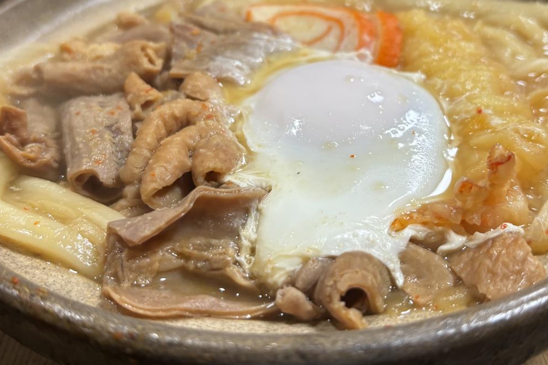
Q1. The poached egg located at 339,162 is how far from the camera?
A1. 21.7 centimetres.

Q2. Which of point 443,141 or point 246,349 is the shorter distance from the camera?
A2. Point 246,349.

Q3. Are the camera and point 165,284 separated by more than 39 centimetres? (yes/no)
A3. No.

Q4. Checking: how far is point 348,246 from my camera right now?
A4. 19.5 centimetres.

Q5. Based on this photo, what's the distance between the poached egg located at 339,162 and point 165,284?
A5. 5.3 centimetres.

